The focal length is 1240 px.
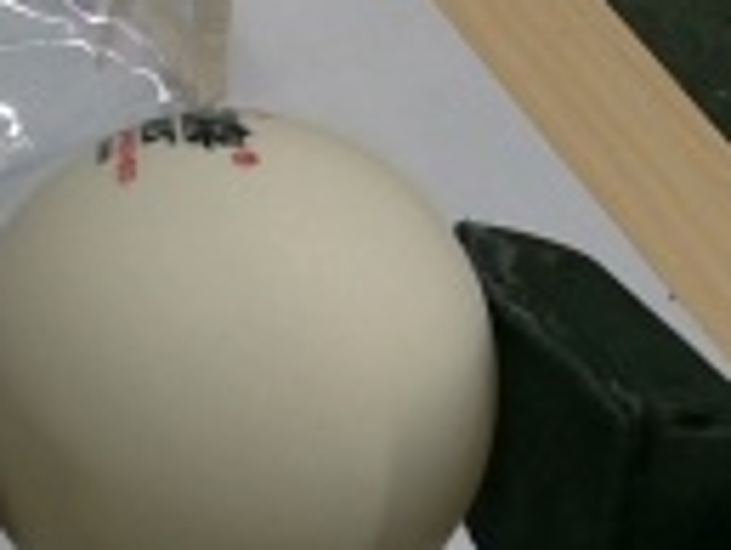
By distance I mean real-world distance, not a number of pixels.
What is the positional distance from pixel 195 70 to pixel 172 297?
11.41 inches

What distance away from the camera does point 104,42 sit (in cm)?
36.6

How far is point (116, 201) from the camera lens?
3.33 inches

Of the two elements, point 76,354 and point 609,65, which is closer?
point 76,354

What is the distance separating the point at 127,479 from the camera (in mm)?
79

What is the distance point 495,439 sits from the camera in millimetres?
92

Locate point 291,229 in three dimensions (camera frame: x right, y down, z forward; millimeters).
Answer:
(-5, -3, 84)

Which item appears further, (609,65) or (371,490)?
(609,65)

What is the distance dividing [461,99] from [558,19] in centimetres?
9.1

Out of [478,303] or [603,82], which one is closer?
[478,303]

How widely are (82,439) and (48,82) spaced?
289 millimetres

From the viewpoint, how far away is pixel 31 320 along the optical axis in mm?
81

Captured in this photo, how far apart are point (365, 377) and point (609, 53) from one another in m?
0.43

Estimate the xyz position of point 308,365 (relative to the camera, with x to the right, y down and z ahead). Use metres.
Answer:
(-0.004, 0.006, 0.080)

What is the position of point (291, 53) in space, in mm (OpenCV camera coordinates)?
(-25, -71, 396)

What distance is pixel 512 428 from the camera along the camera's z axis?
90 mm

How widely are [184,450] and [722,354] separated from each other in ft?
1.25

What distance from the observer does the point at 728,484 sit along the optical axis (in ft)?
0.25

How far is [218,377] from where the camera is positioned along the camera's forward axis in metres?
0.08

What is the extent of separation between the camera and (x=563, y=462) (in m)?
0.08

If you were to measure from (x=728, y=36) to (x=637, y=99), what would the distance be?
3.822ft
